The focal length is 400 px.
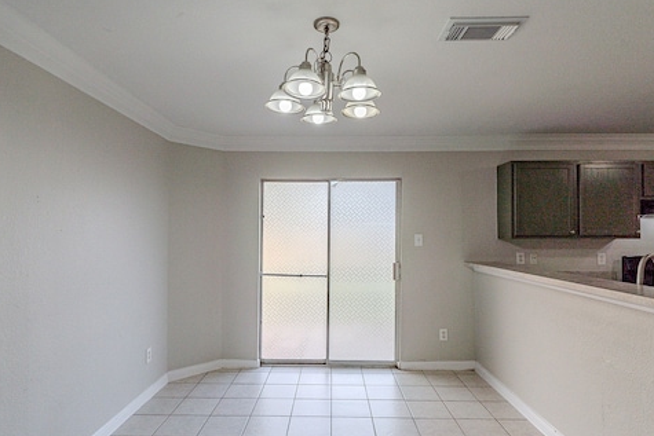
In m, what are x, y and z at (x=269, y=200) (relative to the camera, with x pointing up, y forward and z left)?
(0.19, 4.33, 0.61)

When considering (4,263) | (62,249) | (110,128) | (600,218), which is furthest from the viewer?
(600,218)

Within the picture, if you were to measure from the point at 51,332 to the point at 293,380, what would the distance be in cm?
215

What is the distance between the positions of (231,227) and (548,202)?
3163mm

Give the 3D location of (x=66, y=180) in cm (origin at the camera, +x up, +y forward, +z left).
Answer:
(22, 245, 154)

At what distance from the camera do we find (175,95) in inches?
120

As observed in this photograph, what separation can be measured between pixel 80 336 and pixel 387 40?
2.53m

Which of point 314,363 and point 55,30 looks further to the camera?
point 314,363

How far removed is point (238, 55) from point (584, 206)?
11.0 ft

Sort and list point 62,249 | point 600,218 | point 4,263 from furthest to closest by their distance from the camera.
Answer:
1. point 600,218
2. point 62,249
3. point 4,263

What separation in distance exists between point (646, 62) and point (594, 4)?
2.90 ft

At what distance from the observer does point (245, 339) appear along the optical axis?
4203mm

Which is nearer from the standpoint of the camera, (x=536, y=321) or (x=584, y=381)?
(x=584, y=381)

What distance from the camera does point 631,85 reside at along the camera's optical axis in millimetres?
2618

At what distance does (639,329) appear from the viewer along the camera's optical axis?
1861 mm

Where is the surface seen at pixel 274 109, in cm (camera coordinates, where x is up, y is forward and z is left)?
(57, 210, 27)

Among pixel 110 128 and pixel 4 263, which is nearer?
pixel 4 263

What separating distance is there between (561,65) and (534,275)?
4.67 ft

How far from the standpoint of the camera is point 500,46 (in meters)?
2.13

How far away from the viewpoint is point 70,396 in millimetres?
2450

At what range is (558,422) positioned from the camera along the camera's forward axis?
8.36 feet

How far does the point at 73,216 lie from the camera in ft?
8.23

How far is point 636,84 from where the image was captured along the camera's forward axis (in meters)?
2.59
